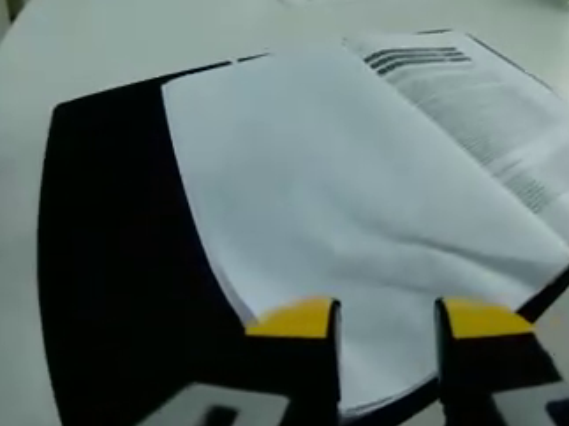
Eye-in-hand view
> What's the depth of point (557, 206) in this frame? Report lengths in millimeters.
Roughly 202 millimeters
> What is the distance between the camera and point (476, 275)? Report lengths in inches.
Roughly 7.1 inches
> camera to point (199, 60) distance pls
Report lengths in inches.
Roughly 13.4 inches
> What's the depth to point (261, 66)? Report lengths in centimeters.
Roughly 32.5 centimeters
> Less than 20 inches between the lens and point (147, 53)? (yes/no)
Yes
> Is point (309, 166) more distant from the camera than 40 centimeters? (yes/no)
No
